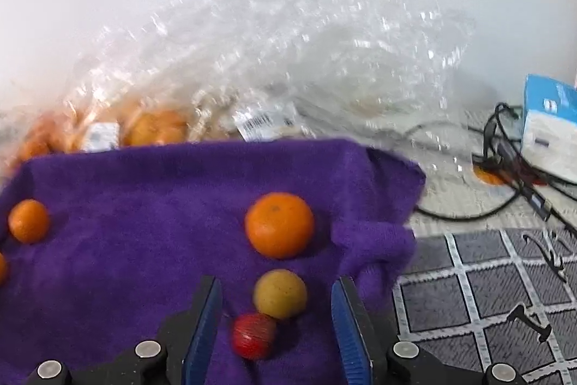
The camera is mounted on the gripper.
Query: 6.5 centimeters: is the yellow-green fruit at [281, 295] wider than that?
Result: no
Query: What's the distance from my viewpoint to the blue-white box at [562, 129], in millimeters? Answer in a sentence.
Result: The blue-white box at [562, 129] sits 216 millimeters from the camera.
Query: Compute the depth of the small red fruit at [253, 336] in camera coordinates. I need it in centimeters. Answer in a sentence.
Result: The z-distance from the camera to the small red fruit at [253, 336] is 14.9 centimeters.
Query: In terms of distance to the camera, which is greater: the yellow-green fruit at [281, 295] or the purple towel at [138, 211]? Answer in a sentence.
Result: Of the yellow-green fruit at [281, 295] and the purple towel at [138, 211], the one farther from the camera is the purple towel.
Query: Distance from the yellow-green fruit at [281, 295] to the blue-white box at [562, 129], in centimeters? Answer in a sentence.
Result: The segment joining the blue-white box at [562, 129] and the yellow-green fruit at [281, 295] has a length of 28.3 centimeters.
